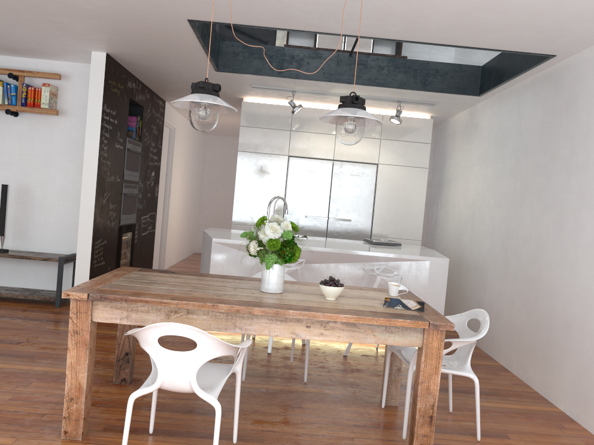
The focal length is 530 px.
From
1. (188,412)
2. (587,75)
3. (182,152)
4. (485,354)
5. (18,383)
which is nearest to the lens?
(188,412)

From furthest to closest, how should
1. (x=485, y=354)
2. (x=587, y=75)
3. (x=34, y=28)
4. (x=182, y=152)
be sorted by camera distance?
(x=182, y=152), (x=485, y=354), (x=34, y=28), (x=587, y=75)

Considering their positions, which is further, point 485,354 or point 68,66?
point 68,66

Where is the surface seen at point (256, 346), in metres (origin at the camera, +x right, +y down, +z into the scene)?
(-0.35, 1.06, 4.55)

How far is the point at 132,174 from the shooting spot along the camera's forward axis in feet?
20.2

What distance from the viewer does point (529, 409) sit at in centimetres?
359

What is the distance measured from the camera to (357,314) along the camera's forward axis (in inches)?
102

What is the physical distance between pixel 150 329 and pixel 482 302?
3834 mm

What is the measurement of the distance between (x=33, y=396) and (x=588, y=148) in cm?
383

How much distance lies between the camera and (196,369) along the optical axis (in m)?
2.29

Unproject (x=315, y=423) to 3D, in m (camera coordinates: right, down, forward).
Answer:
(0.11, 1.16, 3.06)

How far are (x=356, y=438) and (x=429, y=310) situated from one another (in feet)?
2.64

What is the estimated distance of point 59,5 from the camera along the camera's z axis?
3781 mm

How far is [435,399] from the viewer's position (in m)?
2.63

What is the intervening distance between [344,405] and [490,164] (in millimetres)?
3078

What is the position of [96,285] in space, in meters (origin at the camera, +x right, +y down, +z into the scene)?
(-1.05, 0.33, 2.77)

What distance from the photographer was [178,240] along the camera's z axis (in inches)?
366

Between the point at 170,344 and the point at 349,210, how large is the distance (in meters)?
3.08

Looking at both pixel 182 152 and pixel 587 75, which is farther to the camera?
pixel 182 152

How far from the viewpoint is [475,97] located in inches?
218

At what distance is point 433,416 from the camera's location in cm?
264

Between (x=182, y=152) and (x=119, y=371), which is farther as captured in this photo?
(x=182, y=152)

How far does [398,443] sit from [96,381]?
75.3 inches
